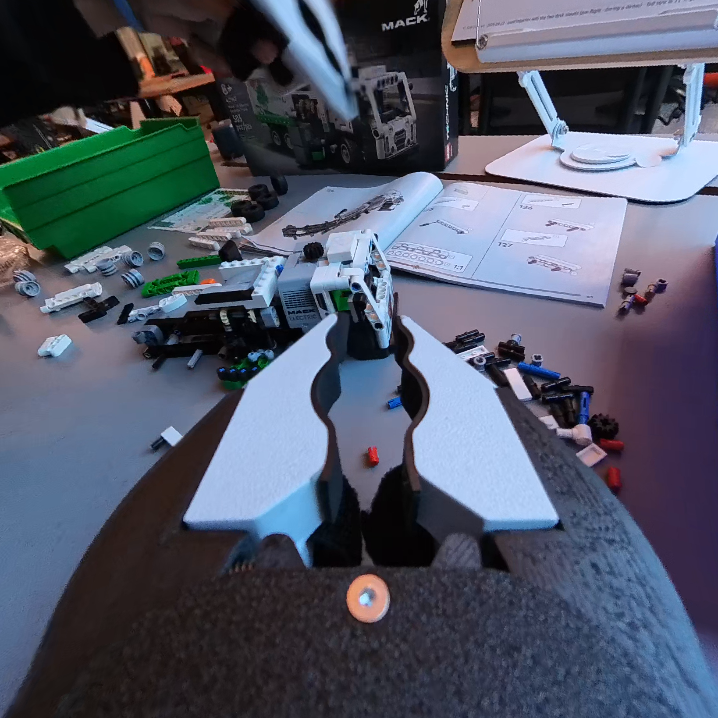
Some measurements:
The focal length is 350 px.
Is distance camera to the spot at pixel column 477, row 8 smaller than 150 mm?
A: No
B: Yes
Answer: A
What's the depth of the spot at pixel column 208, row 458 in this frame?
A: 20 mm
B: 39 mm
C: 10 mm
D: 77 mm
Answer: D
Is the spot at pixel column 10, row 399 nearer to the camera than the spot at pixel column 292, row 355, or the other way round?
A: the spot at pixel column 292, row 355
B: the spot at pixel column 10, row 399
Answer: A
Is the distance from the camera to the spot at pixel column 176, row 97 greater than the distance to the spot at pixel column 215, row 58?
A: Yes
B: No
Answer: A
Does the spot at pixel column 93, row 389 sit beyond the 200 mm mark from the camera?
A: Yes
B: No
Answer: A
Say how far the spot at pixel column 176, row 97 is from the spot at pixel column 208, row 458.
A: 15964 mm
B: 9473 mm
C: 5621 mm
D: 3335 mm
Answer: C
